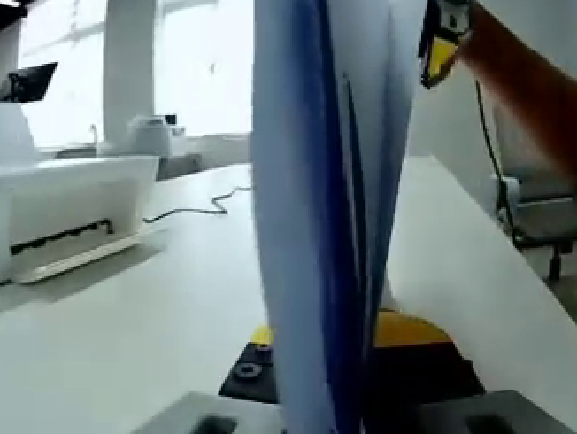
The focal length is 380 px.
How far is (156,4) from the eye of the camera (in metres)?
2.632

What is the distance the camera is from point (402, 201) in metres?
0.822

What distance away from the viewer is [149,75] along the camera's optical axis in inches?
109.25

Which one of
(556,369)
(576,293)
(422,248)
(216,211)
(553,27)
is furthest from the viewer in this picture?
(553,27)

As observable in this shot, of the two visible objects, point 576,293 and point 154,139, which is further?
point 154,139

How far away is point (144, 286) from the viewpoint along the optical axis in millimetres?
438

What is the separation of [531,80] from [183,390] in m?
0.475

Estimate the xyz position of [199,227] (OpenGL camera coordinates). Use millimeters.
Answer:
(-176, -25, -725)

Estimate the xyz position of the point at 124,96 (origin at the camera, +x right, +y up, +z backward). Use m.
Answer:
(-1.452, 0.955, -2.898)

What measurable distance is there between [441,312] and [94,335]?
0.323m

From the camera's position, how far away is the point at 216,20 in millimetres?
2566

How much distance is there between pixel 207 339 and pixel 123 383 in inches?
3.69

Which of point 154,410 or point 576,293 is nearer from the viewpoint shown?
point 154,410

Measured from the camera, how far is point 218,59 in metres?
2.632

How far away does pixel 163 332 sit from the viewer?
329 millimetres

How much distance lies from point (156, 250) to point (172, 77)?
2605 millimetres

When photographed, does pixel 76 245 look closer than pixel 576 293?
Yes

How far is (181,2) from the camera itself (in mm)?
2630

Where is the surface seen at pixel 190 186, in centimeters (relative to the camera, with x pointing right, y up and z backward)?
(-35.0, 9.6, -129.7)

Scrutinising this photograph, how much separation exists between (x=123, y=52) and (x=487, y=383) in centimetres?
341.4

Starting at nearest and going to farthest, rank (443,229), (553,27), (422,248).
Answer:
(422,248), (443,229), (553,27)

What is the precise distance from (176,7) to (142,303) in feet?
9.807

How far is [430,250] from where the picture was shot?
0.481 metres
